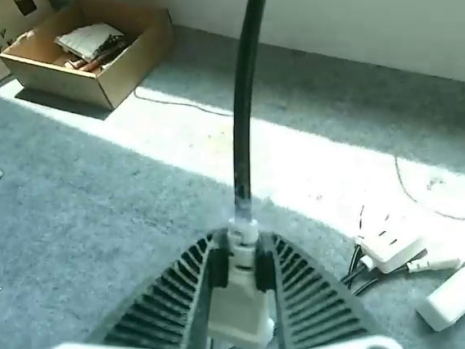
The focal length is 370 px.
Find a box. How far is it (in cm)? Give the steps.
Pixel: (47, 75)
Edge pixels: (18, 40), (157, 62)
Size in the image = sqrt((157 - 18)^2 + (62 - 40)^2) = 141 px
Real size ≈ 16.8 cm
Depth = focal length * real size / size in the image = 370 * 16.8 / 141 = 44.1 cm
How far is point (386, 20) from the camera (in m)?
0.41
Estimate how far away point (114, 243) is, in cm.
32.0
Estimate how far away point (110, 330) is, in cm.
7.9
